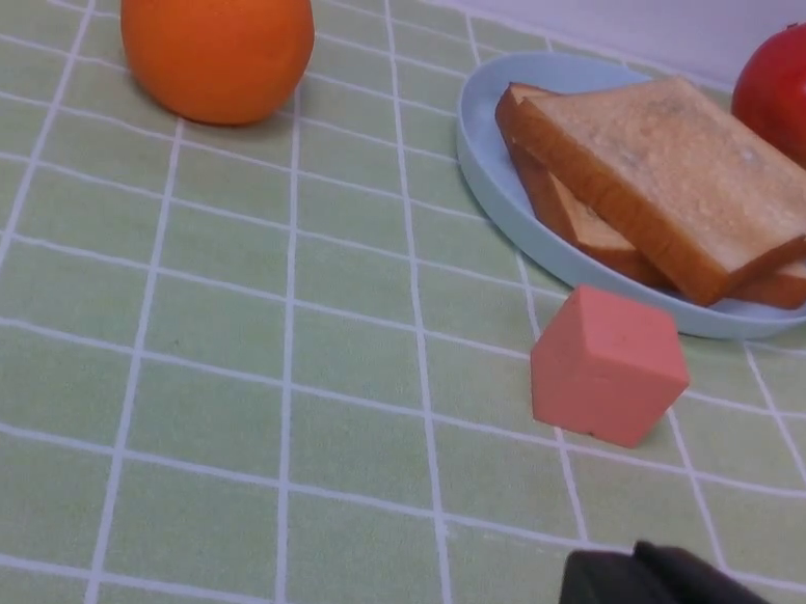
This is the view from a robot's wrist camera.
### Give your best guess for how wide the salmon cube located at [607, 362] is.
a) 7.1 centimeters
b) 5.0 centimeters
b

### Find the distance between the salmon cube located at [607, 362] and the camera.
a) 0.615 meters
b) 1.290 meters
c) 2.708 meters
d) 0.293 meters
d

